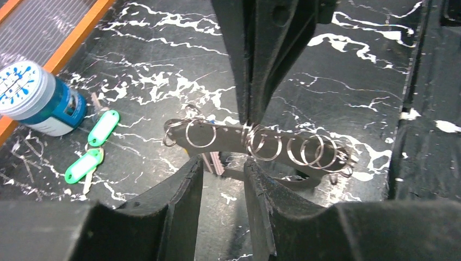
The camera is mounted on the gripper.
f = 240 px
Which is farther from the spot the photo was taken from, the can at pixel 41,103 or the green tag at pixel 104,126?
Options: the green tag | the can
the green tag
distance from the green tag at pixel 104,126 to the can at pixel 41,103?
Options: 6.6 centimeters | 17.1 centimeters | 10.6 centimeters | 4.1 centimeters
6.6 centimeters
